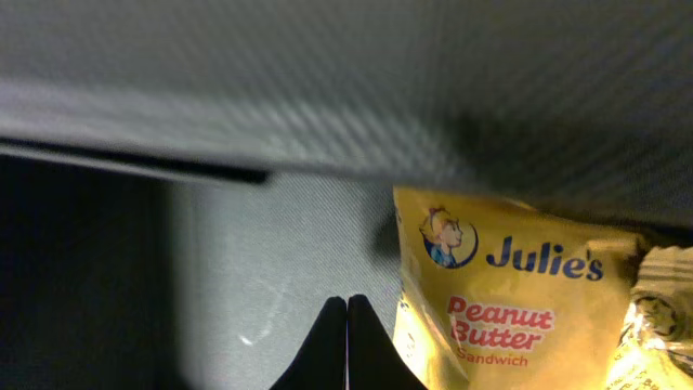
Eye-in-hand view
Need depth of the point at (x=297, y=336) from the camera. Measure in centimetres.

It's roughly 12.8 cm from the lens.

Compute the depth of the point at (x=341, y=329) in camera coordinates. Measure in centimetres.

The camera is 7.4 cm from the point at (x=341, y=329).

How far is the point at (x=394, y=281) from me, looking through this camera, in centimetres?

11.4 cm or so.

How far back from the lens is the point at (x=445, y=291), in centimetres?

Roughly 7.8 cm.

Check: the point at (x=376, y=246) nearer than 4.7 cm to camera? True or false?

False

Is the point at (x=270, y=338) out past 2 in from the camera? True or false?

True

